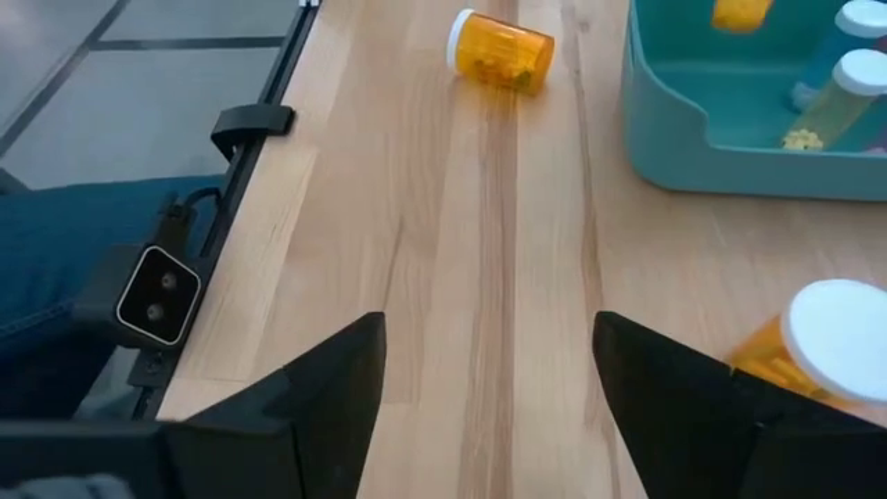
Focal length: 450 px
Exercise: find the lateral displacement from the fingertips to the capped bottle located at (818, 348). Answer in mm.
right by 120
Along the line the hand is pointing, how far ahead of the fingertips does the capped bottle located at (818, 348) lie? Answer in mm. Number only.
38
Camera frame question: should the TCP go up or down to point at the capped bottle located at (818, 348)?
down
